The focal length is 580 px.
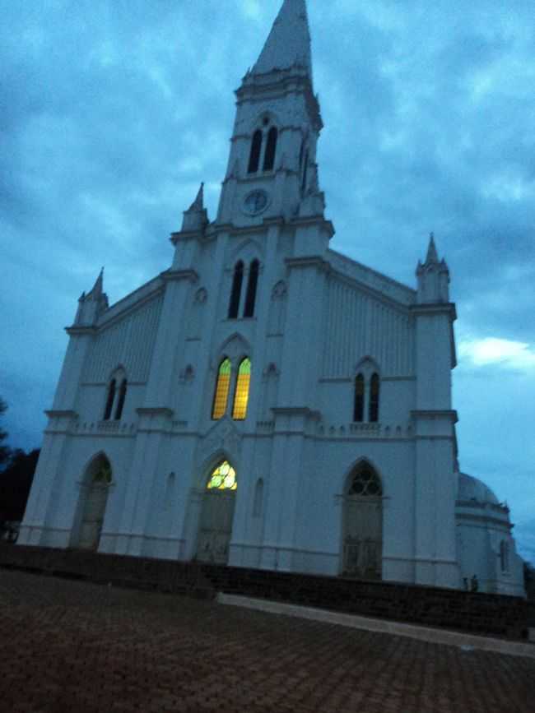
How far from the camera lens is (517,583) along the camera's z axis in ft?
120

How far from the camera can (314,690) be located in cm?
656

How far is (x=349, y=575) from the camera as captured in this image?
75.3ft

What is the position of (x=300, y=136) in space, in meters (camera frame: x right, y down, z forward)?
(1.87, -12.33, 32.50)

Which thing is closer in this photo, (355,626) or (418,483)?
(355,626)

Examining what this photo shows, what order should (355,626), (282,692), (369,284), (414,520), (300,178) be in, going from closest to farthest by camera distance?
1. (282,692)
2. (355,626)
3. (414,520)
4. (369,284)
5. (300,178)

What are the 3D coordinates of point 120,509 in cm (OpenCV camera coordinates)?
(-682, 711, 2689)

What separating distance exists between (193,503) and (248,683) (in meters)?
20.1

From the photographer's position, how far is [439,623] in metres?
15.5

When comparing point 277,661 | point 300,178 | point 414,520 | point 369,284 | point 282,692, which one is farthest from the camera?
point 300,178

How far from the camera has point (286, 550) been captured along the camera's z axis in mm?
22812

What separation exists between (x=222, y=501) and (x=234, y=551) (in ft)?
8.45

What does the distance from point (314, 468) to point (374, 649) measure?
1418 cm

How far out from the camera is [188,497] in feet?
85.0

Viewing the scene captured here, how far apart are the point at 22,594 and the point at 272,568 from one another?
1157cm

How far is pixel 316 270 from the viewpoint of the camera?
27.5 m

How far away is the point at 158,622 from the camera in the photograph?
1062 cm

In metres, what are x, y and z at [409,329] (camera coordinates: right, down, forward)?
(6.20, -1.19, 25.28)

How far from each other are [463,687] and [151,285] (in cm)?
2658

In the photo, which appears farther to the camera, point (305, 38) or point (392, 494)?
point (305, 38)

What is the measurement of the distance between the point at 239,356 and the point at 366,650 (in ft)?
62.0

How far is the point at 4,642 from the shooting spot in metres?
7.11

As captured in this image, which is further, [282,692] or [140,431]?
[140,431]
